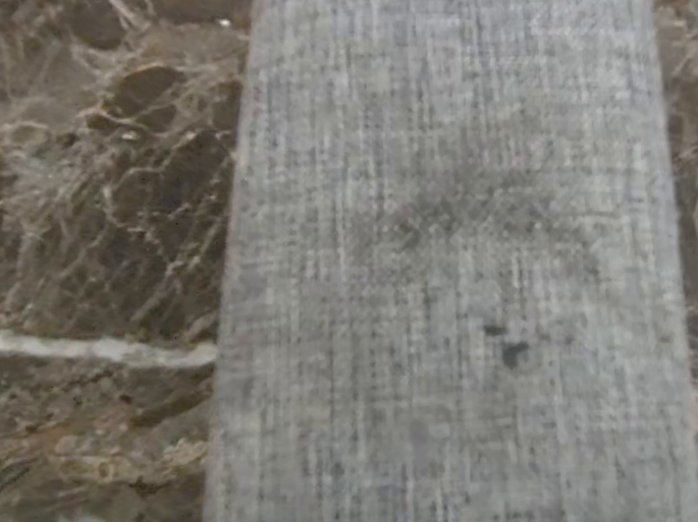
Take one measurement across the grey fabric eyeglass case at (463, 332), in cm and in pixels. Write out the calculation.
True size ≈ 5.6 cm
Endpoints: (219, 332), (686, 332)
Size in pixels = 686 - 219 = 467 px
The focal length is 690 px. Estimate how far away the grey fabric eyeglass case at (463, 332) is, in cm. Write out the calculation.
Distance = focal length * true size / size in pixels = 690 * 5.6 / 467 = 8.3 cm
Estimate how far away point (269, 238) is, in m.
0.083
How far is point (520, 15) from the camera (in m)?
0.091
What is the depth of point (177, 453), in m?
0.130
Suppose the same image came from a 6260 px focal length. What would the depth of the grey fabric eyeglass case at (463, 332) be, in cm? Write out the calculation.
Distance = focal length * true size / size in pixels = 6260 * 5.6 / 467 = 75.1 cm
